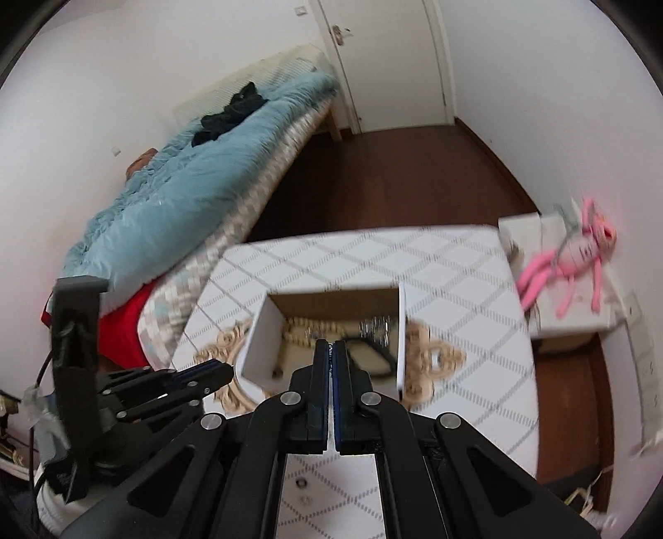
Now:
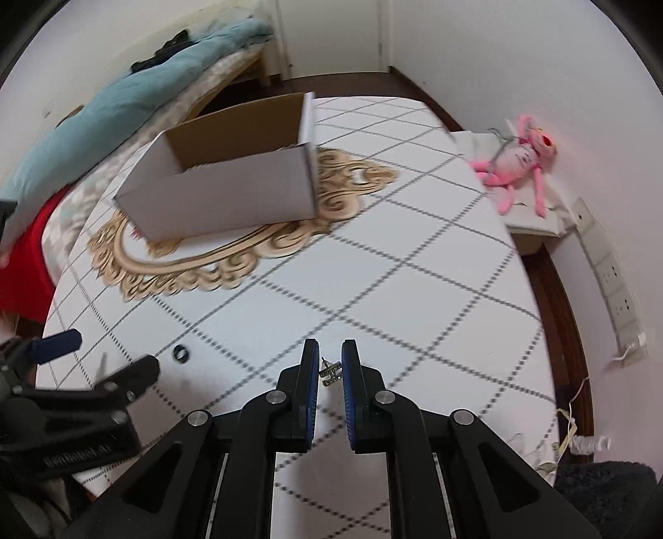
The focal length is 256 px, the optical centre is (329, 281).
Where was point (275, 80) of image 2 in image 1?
[346, 134]
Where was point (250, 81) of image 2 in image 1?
[322, 134]
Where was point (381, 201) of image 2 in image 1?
[449, 389]
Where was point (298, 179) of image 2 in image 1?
[392, 394]
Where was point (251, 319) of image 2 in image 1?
[351, 470]
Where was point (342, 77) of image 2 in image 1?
[410, 132]
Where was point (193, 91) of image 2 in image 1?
[271, 169]
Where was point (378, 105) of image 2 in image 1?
[457, 246]
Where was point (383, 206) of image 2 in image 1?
[450, 395]
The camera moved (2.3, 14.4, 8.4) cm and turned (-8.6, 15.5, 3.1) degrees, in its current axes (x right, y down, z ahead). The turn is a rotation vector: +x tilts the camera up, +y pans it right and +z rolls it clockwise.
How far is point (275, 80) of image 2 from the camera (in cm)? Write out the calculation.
Same point in image 1: (346, 134)
Lens distortion: too large to triangulate
Depth by eye ≈ 164.3 cm
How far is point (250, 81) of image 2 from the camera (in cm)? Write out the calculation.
Same point in image 1: (322, 134)
Lens distortion: too large to triangulate
Depth by eye ≈ 162.1 cm
